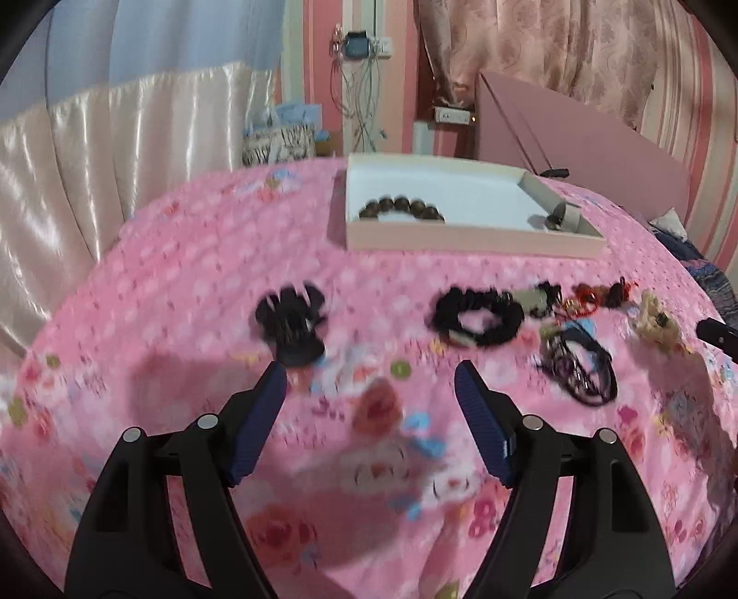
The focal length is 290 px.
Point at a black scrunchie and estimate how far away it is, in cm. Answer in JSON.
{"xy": [457, 302], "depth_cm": 20.3}
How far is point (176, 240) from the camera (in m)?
0.268
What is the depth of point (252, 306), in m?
0.208
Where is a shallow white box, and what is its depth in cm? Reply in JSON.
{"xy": [493, 207], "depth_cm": 36.1}
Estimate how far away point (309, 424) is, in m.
0.142
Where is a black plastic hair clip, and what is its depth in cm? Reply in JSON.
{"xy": [288, 319], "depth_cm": 16.4}
